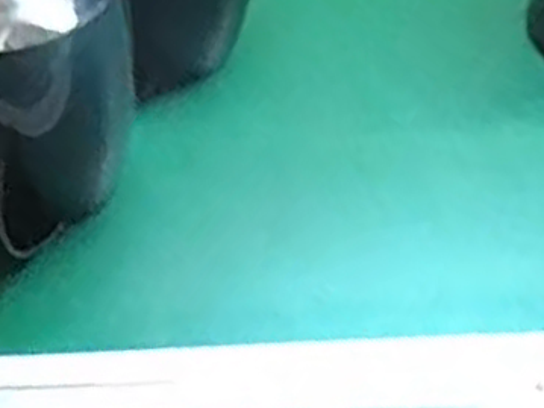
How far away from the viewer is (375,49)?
0.833 m

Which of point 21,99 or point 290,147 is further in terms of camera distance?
point 290,147

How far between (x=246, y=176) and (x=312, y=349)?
0.159m

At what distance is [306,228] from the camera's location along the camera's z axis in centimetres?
74.4

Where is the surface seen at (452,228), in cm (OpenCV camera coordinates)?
(12.5, 1.7, 75.2)

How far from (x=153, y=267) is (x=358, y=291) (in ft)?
0.456

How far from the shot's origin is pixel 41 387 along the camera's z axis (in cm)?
63.6

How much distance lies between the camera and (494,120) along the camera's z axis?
797 mm

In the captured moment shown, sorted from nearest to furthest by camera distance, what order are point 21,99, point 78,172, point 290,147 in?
point 21,99
point 78,172
point 290,147

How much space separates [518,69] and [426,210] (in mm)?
144

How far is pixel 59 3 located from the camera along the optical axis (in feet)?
2.040

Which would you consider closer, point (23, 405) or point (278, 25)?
point (23, 405)

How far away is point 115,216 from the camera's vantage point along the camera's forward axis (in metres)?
0.715

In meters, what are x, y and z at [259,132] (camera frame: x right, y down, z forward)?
(-0.009, -0.052, 0.775)

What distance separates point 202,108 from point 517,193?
0.760 ft

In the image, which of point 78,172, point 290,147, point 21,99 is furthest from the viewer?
point 290,147

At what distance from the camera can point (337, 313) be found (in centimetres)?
71.8

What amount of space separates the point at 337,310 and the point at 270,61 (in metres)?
0.206

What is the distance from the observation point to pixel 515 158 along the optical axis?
30.56 inches

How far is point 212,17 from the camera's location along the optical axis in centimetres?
75.6

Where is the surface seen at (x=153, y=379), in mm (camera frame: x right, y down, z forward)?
(-71, 106, 640)

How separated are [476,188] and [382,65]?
12.7cm
